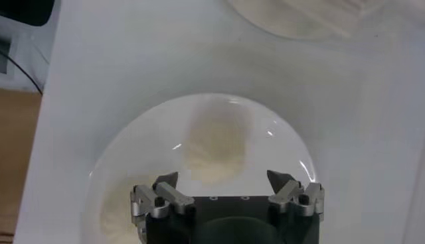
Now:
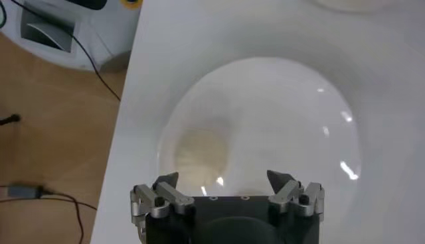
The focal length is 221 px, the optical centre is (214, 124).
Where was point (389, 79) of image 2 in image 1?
[340, 109]
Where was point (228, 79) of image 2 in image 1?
[163, 119]
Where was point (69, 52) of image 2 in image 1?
[5, 73]
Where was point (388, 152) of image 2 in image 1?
[343, 184]
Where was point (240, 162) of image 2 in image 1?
hidden
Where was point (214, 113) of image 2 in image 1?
[150, 159]
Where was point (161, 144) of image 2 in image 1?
[85, 201]
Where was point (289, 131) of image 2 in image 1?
[239, 172]
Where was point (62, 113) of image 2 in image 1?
[2, 140]
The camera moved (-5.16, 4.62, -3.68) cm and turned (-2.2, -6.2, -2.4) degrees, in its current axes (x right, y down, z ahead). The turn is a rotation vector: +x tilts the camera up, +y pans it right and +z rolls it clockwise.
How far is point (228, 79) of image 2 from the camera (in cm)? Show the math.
Same point in image 1: (163, 119)
Lens distortion: small
Corrected for the turn = (163, 119) rotated by (2.2, 6.2, 2.4) degrees = (188, 109)
Parallax in x = 188 - 228 = -40 px
Pixels from centre = 188 - 214 = -26 px
Depth = (focal length * move right - pixels from centre * move ahead) / parallax = (221 * (-5.16) - (-26) * (-3.68)) / (-40) = (-1140.36 - 95.68) / (-40) = -1236.04 / (-40) = 30.9 cm
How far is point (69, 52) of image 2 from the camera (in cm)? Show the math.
Same point in image 1: (5, 73)
Lens distortion: small
Corrected for the turn = (5, 73) rotated by (2.2, 6.2, 2.4) degrees = (47, 61)
Parallax in x = 47 - 69 = -22 px
Pixels from centre = 47 - 214 = -167 px
Depth = (focal length * move right - pixels from centre * move ahead) / parallax = (221 * (-5.16) - (-167) * (-3.68)) / (-22) = (-1140.36 - 614.56) / (-22) = -1754.92 / (-22) = 79.8 cm
